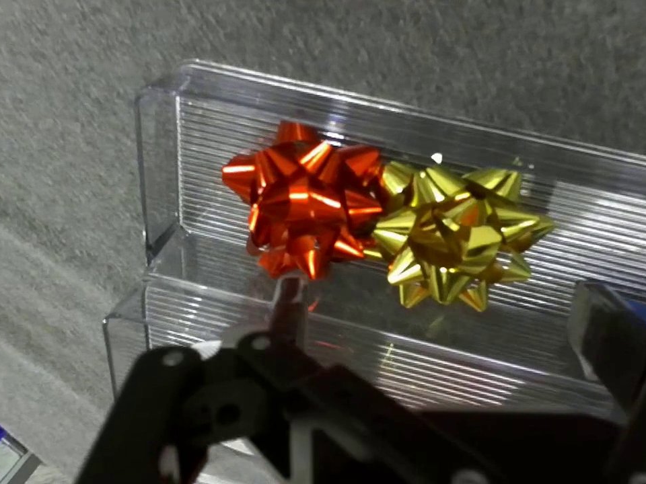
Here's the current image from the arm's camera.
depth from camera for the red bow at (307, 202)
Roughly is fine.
~18 cm.
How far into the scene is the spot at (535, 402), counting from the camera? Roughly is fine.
~21 cm.
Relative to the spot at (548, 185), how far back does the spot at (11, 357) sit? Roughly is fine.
~15 cm.
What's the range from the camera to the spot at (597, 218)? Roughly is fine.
~19 cm.
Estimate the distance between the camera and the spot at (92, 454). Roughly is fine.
~8 cm.
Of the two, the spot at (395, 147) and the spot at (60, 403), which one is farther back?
The spot at (60, 403).
